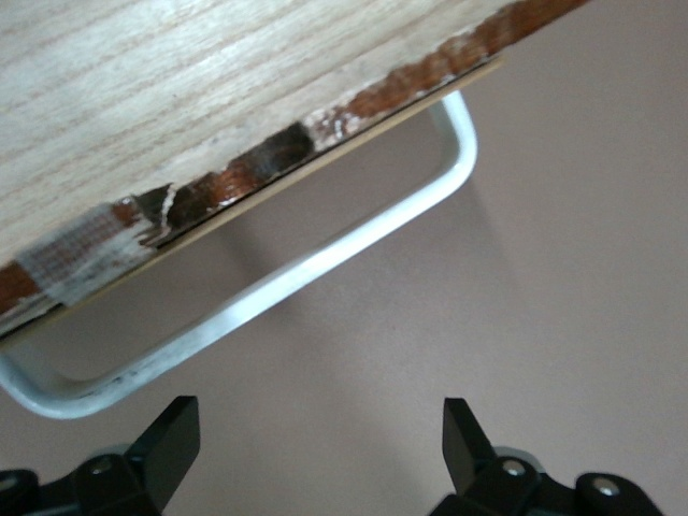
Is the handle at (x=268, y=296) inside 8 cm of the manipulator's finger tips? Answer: yep
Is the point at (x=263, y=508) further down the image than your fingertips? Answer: yep
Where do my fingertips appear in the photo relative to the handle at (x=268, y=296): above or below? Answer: below
